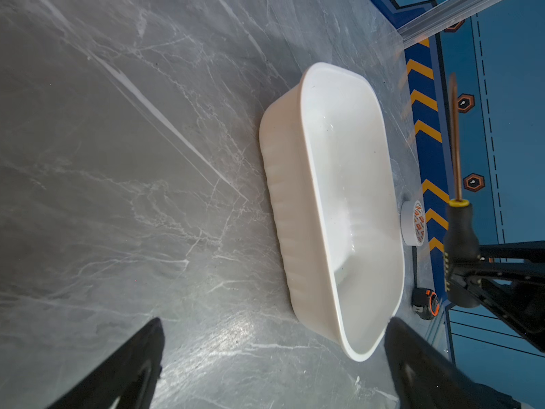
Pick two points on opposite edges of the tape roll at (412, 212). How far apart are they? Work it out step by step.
Actual size ≈ 9.2 cm
Edge pixels: (411, 201), (415, 245)
Apparent size = √((415 - 411)² + (245 - 201)²) = 44 px
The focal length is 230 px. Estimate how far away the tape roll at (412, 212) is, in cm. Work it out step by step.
Depth = focal length × actual size / apparent size = 230 × 9.2 / 44 = 48.1 cm
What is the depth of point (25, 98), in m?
0.115
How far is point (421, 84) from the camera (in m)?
0.684
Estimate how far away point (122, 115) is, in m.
0.144
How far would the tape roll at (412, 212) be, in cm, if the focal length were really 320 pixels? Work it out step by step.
Depth = focal length × actual size / apparent size = 320 × 9.2 / 44 = 66.9 cm
